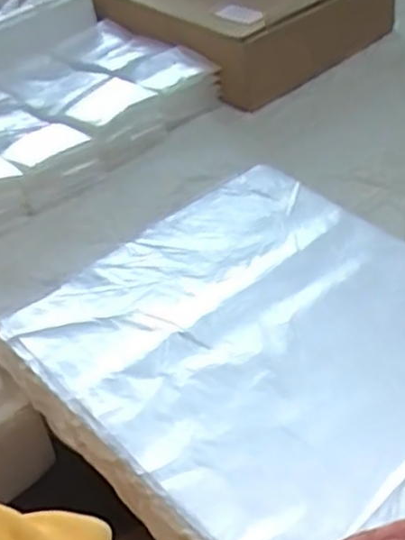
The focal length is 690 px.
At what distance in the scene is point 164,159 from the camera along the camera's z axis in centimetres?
72.4

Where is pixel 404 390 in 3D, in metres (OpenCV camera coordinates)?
(0.144, 0.086, 0.473)

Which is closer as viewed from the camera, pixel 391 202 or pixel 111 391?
pixel 111 391

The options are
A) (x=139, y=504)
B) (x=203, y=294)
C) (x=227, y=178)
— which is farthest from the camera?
(x=227, y=178)

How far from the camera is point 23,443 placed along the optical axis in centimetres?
65.9

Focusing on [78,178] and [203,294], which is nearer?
[203,294]

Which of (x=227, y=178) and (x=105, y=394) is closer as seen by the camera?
(x=105, y=394)

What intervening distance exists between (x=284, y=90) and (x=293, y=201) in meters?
0.215

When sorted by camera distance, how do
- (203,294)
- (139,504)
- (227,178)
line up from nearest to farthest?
(139,504) < (203,294) < (227,178)

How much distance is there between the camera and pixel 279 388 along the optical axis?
495 mm

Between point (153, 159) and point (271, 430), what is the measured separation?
0.353 m

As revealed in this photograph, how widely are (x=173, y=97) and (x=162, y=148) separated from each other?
5.6 cm

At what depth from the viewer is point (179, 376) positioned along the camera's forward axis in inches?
20.23

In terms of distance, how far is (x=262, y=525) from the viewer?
0.413m

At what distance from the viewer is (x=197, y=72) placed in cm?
76.8

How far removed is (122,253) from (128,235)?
0.021m

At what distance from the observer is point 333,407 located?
0.475m

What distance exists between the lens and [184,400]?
500mm

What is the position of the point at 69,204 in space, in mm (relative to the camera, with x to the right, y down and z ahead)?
(-129, -62, 704)

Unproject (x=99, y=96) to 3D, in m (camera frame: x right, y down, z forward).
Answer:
(-0.103, -0.174, 0.750)

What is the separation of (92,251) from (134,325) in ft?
0.366

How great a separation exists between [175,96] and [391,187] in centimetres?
25.3

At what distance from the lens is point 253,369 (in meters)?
0.511
